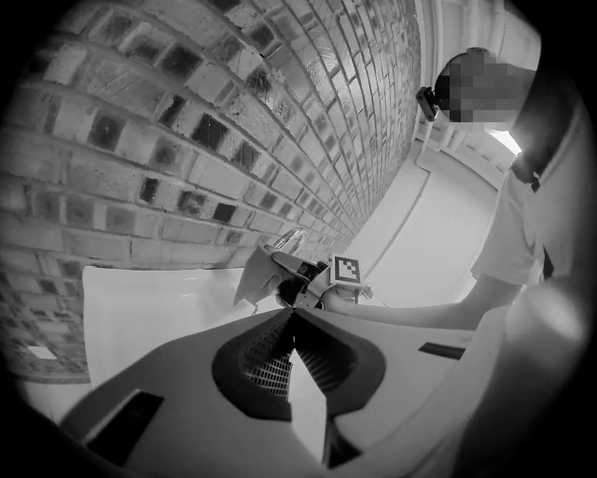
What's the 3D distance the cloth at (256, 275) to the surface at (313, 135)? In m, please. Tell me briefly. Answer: About 0.371 m, straight-line.
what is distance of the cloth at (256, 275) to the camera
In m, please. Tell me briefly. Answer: About 0.310 m.
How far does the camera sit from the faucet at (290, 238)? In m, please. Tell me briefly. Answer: About 0.355 m.
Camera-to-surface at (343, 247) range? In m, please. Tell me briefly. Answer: About 1.471 m.
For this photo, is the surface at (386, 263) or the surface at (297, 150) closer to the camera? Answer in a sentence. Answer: The surface at (297, 150) is nearer the lens.
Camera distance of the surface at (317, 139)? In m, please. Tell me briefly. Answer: Roughly 0.327 m.
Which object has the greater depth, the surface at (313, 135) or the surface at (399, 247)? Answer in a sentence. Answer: The surface at (399, 247) is more distant.
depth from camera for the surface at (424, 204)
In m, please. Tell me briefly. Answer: 1.248 m, roughly.
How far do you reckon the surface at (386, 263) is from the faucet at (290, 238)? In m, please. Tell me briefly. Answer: Looks like 1.514 m.
